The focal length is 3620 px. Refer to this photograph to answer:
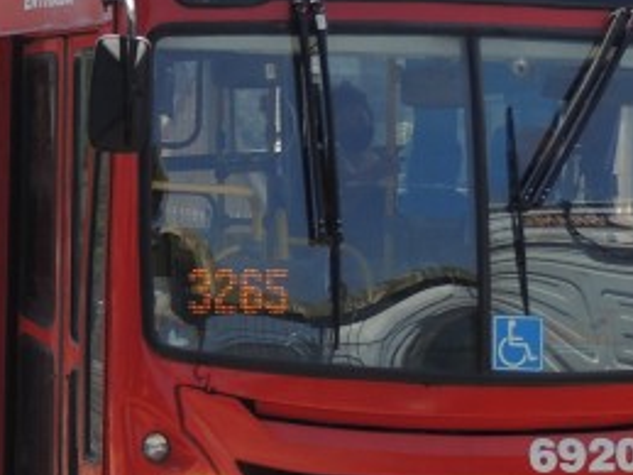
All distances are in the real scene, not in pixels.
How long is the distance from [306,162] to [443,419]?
93 cm

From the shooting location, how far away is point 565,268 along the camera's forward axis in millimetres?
11806

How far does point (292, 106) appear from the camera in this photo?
11592mm

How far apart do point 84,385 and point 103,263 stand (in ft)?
1.44

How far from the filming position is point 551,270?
11.8 meters

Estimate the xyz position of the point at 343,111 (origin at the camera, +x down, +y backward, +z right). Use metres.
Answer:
(-0.40, -11.65, 0.09)

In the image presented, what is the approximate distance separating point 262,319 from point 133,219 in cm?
53

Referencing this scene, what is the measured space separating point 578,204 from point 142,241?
1.44 m

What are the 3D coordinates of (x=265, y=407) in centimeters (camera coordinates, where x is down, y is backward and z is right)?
(54, -1146, -16)

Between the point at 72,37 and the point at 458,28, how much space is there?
1324 millimetres

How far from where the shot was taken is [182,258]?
11.5 metres

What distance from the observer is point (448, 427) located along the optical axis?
11557 mm

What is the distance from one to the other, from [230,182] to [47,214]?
0.98 metres

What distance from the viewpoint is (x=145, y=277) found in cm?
1153

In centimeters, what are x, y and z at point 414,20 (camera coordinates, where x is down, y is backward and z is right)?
(-71, -1182, 32)

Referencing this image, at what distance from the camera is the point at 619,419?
11797mm

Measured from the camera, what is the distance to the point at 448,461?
1149cm

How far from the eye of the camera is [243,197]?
456 inches
